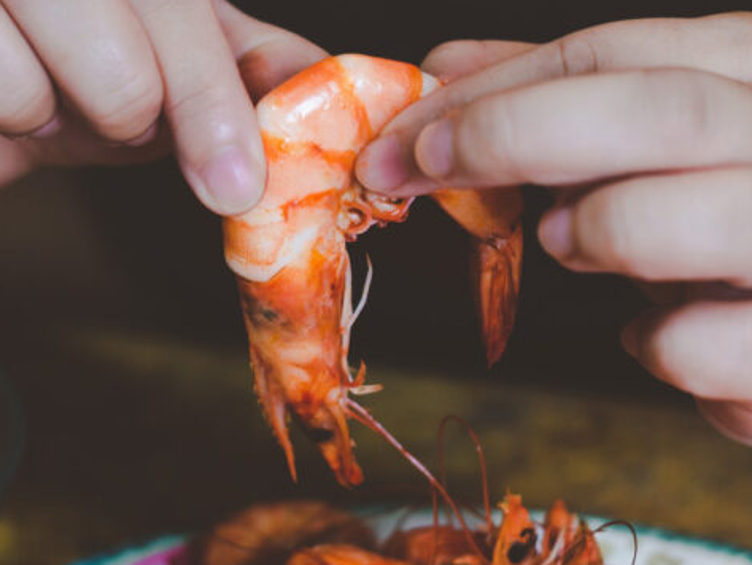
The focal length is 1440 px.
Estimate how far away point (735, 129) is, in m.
0.211
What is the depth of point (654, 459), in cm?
33.2
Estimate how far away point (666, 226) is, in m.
0.207
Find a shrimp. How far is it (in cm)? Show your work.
Pixel: (317, 247)
Edge pixels: (294, 476), (364, 56)
Size in the image = √((364 - 294)² + (476 - 56)²) = 426 px
True size ≈ 7.4 cm
Distance = focal length × true size / size in the image = 1440 × 7.4 / 426 = 25.0 cm
